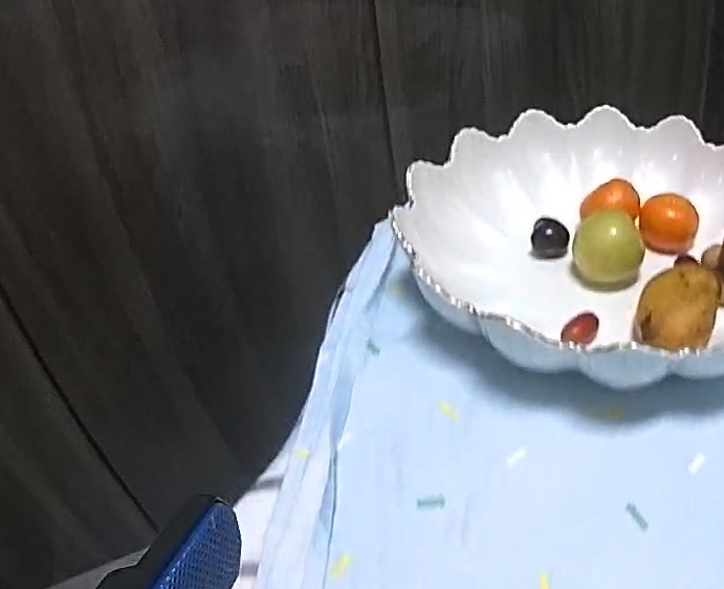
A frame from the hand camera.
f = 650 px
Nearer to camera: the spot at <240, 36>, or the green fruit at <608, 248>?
The green fruit at <608, 248>.
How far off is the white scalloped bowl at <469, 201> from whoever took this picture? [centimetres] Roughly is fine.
~47 cm.
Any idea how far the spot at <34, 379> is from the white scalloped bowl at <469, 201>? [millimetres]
~452 mm.
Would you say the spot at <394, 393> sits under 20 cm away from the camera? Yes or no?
No.
